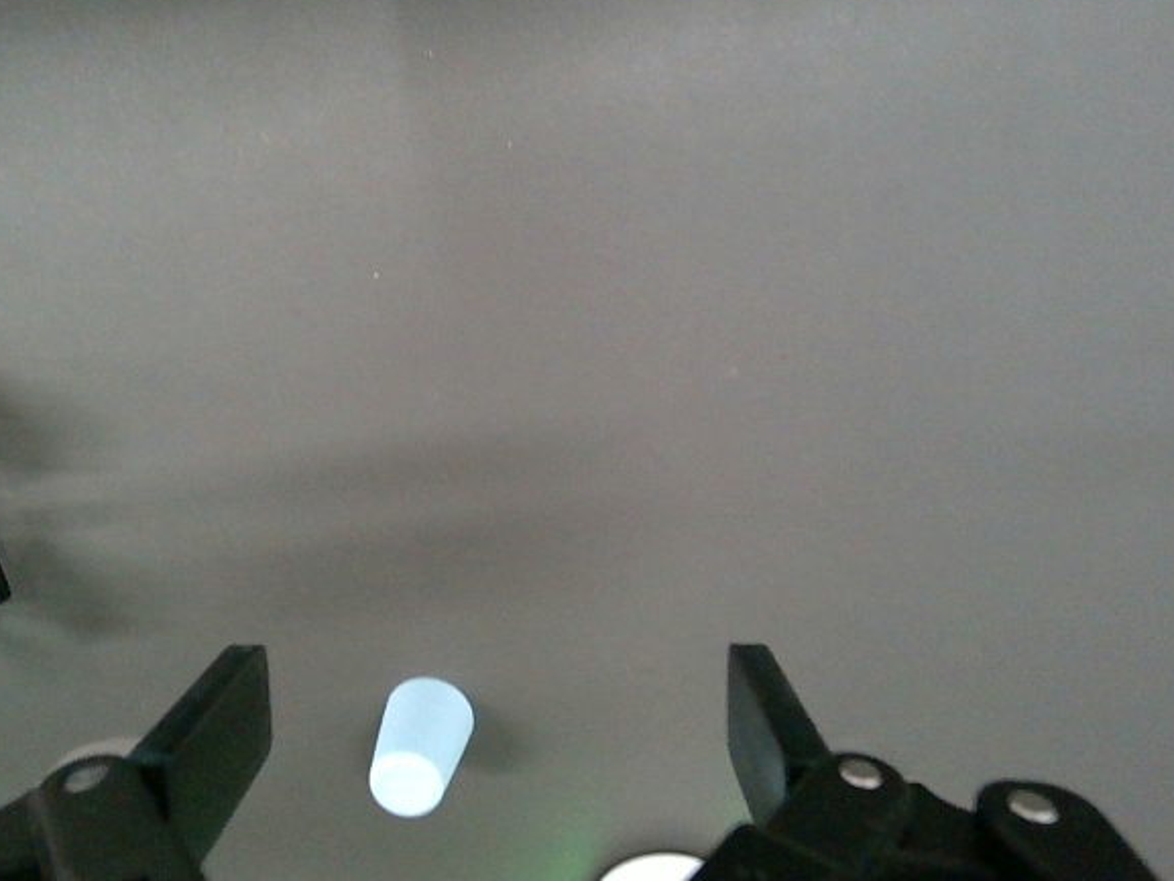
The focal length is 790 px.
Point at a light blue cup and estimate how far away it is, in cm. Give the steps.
Position in the image: (418, 747)
Edges: (396, 816), (441, 681)
Span in the image = √((441 − 396)² + (816 − 681)²) = 142 px
Real span ≈ 10.7 cm
Depth = focal length × real span / span in the image = 790 × 10.7 / 142 = 59.5 cm
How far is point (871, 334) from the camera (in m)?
0.560
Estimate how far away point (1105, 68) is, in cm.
50.4
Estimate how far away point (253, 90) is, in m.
0.551
